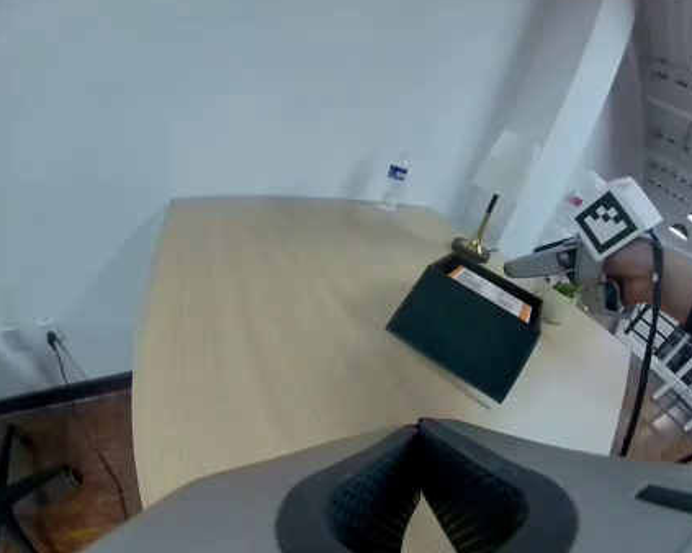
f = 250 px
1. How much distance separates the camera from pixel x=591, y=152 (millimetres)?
Looks like 1091 mm.
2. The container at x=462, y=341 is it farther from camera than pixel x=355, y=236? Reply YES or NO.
NO
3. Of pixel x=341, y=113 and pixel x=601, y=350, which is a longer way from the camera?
Pixel x=341, y=113, I'd say.
